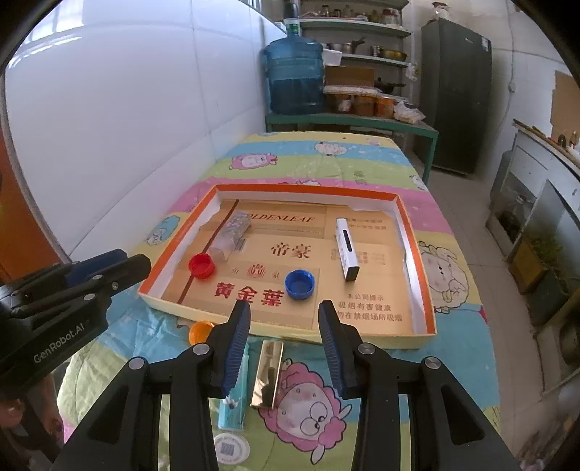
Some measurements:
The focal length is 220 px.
Q1. What's the distance between the orange-rimmed cardboard tray located at (406, 237) and the blue cap located at (299, 284)? Reply in plain English.
A1. A straight line from the orange-rimmed cardboard tray located at (406, 237) to the blue cap located at (299, 284) would be 15.2 cm long.

Q2. What distance is the red cap located at (201, 265) from the camera at? Reply in plain English.
A2. The depth of the red cap located at (201, 265) is 26.0 cm.

Q3. Measure the straight-line distance from the shiny gold bar located at (268, 373) to the red cap located at (201, 265). Reply in plain English.
A3. The red cap located at (201, 265) lies at a distance from the shiny gold bar located at (268, 373) of about 15.6 cm.

Q4. Which of these is closer to the viewer: pixel (275, 176) or the orange-rimmed cardboard tray located at (406, 237)? Reply in plain English.
A4. When pixel (275, 176) and the orange-rimmed cardboard tray located at (406, 237) are compared by distance to the camera, the closer is the orange-rimmed cardboard tray located at (406, 237).

Q5. Measure the light blue stick located at (234, 406) to pixel (249, 399), straight line. Reply in plain English.
A5. In the real scene, the light blue stick located at (234, 406) and pixel (249, 399) are separated by 1.5 cm, point to point.

Q6. What's the 3D distance pixel (400, 109) to pixel (313, 414)? Reply in plain English.
A6. Pixel (400, 109) and pixel (313, 414) sit about 112.0 cm from each other.

Q7. Hey, which is nearer the camera, the shiny gold bar located at (268, 373) or the blue cap located at (299, 284)? Reply in plain English.
A7. Of the shiny gold bar located at (268, 373) and the blue cap located at (299, 284), the camera is closer to the shiny gold bar.

